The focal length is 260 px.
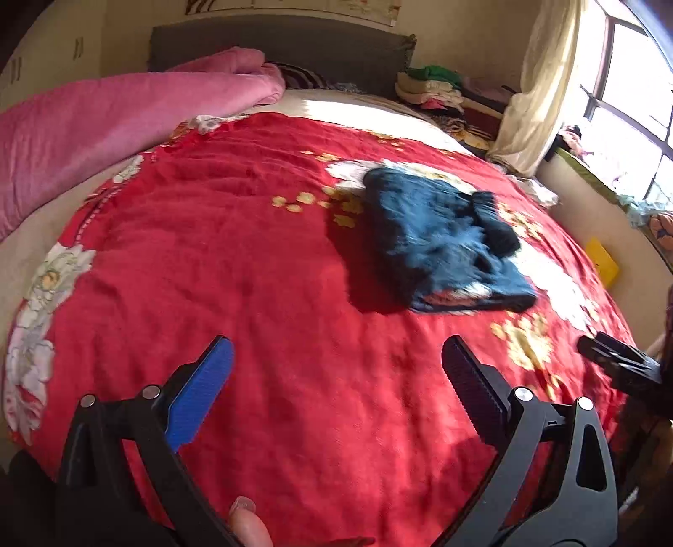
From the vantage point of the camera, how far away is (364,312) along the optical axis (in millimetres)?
196

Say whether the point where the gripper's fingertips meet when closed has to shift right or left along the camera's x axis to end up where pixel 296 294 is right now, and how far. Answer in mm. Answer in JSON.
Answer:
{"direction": "left", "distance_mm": 30}

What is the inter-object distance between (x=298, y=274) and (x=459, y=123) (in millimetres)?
1726

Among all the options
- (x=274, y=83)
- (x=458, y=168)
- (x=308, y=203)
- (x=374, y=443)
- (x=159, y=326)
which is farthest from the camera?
(x=274, y=83)

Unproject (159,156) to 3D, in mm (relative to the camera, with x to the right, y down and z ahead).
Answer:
(-307, -195, 344)

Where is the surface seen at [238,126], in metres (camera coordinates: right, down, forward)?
(-0.215, -0.313, 0.481)

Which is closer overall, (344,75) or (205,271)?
(205,271)

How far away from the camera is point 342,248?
247mm

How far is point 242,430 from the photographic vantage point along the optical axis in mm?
123

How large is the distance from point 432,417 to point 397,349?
0.057 meters

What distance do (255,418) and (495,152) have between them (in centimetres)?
193.6

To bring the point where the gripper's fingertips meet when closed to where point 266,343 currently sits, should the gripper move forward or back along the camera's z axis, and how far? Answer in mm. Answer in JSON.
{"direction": "forward", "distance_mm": 34}

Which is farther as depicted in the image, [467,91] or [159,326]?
[467,91]

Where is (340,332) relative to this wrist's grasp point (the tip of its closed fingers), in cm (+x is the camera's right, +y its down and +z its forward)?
(0.3, 1.0, 5.0)

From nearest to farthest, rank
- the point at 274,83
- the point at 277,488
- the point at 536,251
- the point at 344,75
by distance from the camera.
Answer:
the point at 277,488 < the point at 536,251 < the point at 274,83 < the point at 344,75

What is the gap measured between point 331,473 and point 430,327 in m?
0.130

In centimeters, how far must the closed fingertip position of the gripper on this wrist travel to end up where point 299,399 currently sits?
5.2

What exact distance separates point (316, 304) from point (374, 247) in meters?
0.093

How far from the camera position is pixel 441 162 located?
541 millimetres

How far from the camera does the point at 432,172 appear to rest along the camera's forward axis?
447 mm

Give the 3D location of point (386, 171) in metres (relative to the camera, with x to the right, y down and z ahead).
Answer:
(0.058, -0.111, 0.278)

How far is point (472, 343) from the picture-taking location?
0.190 m

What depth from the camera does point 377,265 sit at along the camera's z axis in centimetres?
23.6

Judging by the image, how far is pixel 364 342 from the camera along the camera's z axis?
0.584 feet

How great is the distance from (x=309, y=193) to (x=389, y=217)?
0.391 ft

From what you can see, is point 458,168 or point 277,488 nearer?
point 277,488

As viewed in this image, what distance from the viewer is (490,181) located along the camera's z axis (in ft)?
1.760
